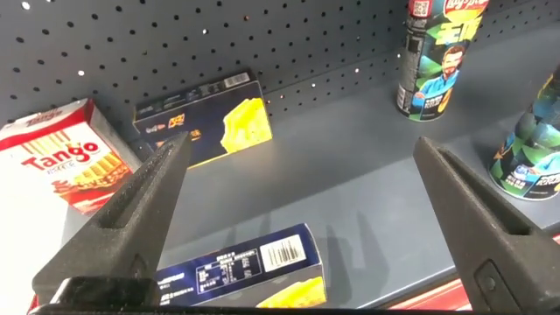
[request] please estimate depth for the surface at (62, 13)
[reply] 0.274m
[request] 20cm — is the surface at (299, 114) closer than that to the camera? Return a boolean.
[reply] False
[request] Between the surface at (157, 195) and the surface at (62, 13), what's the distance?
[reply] 0.297m
